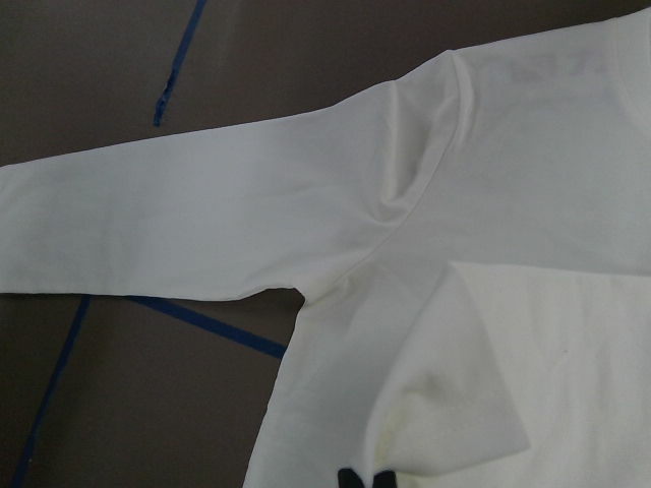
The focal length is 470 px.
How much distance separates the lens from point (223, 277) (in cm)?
36.6

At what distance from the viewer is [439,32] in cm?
35.8

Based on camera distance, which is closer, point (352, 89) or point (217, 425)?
point (217, 425)

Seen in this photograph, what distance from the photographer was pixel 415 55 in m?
0.36

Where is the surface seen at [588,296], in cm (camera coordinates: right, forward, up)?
(16.0, 28.7, -3.3)

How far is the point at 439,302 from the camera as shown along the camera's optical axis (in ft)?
0.76

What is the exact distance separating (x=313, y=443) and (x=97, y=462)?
0.586ft

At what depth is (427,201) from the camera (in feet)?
1.09

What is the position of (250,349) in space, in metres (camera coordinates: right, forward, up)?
(-0.056, 0.347, -0.079)

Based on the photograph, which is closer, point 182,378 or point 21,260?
point 182,378

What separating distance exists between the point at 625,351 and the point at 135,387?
0.34 meters

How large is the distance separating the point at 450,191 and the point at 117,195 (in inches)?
11.06

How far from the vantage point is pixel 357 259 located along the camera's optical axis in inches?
13.33

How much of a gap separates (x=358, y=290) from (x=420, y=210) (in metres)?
0.07

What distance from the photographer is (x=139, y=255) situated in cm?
39.1

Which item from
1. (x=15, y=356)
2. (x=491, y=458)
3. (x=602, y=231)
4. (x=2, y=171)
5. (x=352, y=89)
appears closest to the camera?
(x=491, y=458)

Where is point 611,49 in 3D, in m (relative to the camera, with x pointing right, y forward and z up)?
(0.195, 0.320, 0.132)

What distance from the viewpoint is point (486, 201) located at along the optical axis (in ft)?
1.06

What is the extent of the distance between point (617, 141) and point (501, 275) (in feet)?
0.39

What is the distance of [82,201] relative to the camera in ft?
1.37

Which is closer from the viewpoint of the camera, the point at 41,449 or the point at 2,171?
the point at 41,449

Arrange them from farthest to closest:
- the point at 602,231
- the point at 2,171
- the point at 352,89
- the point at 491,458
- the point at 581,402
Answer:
the point at 2,171, the point at 352,89, the point at 602,231, the point at 581,402, the point at 491,458

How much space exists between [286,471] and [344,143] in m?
0.24
